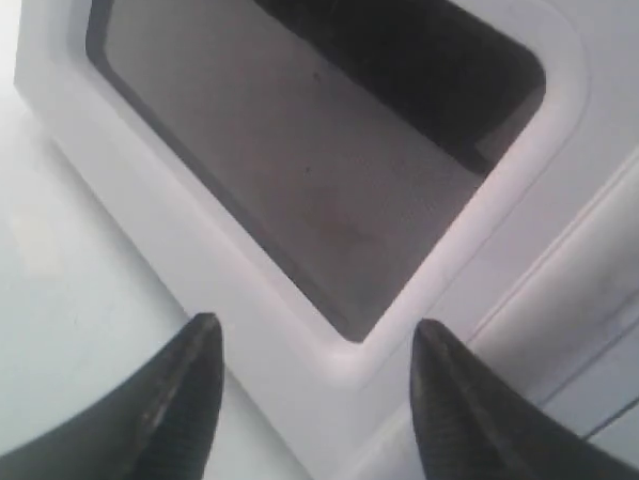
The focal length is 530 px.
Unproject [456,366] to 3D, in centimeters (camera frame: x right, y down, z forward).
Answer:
(2.5, 2.3, 9.7)

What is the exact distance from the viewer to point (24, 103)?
1.209 feet

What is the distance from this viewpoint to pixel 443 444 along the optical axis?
98mm

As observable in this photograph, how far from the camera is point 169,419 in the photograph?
0.079 metres

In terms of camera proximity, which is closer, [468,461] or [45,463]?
[45,463]

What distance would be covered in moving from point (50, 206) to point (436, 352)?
0.269 meters

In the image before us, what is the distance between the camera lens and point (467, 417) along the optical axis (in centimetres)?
8.7

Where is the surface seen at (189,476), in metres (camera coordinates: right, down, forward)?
(-0.023, 0.042, 0.097)

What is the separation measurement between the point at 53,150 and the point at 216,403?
0.289 m

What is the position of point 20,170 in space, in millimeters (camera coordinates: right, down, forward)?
(-178, -42, 316)

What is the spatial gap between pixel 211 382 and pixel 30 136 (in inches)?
12.04

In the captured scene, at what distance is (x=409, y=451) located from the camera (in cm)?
15.2

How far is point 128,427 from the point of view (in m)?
0.073

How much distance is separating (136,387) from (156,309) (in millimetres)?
198

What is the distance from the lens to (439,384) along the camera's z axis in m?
0.101

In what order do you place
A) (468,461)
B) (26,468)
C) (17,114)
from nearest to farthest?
(26,468) < (468,461) < (17,114)

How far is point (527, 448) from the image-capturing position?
7.4 cm

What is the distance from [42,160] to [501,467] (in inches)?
13.15

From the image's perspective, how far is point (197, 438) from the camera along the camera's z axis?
100 millimetres

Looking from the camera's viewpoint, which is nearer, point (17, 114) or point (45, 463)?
point (45, 463)

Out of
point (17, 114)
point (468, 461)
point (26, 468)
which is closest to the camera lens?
point (26, 468)

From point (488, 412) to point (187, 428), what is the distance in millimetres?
50
